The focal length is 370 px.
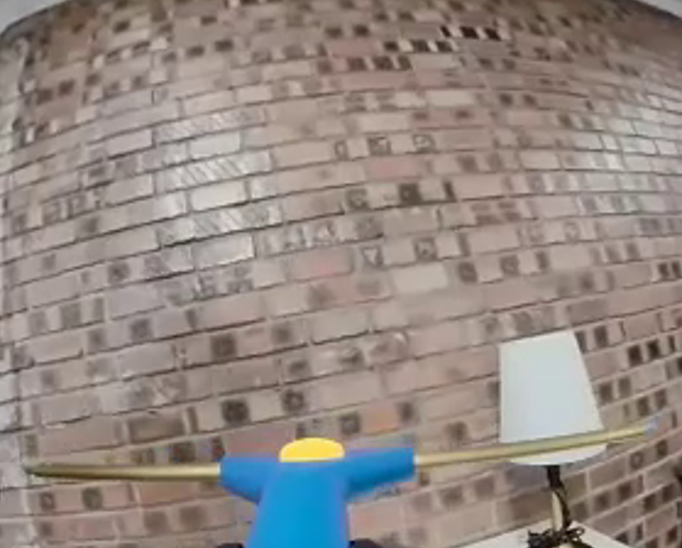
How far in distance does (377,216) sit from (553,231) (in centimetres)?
41.2

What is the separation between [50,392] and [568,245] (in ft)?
3.759

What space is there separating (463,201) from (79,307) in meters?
0.813

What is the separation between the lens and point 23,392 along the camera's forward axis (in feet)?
1.803

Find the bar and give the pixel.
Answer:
[490, 451]

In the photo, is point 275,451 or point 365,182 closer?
point 275,451

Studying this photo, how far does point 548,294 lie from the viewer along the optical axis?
2.482ft

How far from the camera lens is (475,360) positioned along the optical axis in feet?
2.264

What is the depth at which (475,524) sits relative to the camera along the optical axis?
1.957 feet

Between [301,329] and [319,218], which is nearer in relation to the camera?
[301,329]

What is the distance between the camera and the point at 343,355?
65.8 centimetres

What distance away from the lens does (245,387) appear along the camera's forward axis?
617 mm

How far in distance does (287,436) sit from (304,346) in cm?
16.7

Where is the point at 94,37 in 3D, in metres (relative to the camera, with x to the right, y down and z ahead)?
(-0.638, -0.676, 0.824)

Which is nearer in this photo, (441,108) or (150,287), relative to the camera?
(150,287)

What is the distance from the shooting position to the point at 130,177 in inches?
27.91

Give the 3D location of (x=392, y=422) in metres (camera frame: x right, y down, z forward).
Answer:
(0.098, 0.266, 0.635)

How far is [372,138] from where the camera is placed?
0.805 m
